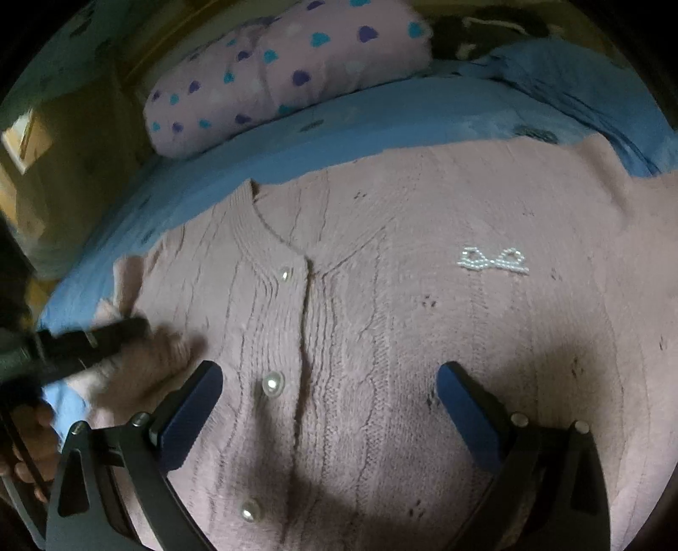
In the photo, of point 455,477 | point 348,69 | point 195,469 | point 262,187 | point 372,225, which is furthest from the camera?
point 348,69

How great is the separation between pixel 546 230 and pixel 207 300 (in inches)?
9.42

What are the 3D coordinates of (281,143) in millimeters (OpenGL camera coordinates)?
(-82, 252, -402)

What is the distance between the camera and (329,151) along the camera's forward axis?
276 millimetres

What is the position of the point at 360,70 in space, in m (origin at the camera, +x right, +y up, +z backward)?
(0.071, 0.475, -0.422)

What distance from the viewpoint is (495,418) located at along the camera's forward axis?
61 mm

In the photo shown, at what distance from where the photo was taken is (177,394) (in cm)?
7.6

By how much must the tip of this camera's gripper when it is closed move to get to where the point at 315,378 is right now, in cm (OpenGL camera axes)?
(-0.7, -0.6, 0.9)

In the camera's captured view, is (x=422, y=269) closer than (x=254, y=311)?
Yes

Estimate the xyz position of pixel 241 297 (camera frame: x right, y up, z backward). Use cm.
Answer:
(-5.9, -0.6, -17.3)

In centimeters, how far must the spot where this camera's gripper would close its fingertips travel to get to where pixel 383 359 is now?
2.9

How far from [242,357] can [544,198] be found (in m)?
0.218

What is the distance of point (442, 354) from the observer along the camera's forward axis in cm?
10.3

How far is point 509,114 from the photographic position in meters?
0.215

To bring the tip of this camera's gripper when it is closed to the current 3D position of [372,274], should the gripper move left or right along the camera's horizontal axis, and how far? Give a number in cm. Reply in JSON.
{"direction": "right", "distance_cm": 2.3}

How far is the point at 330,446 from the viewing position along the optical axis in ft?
0.323

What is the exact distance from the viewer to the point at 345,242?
16.6 centimetres

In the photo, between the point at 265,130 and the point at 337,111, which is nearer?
the point at 337,111

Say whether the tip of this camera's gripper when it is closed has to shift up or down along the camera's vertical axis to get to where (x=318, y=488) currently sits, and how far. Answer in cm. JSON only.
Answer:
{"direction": "down", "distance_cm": 4.9}

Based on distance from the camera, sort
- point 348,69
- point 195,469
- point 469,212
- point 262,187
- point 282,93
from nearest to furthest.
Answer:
point 195,469 → point 469,212 → point 262,187 → point 348,69 → point 282,93

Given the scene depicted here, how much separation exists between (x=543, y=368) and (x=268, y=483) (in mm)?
131

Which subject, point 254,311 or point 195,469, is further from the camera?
point 254,311

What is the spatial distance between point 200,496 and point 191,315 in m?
0.135

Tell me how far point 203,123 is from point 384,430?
792mm

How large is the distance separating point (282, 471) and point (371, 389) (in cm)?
5.6

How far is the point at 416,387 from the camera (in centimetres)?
10.0

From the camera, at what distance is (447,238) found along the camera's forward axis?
0.136 metres
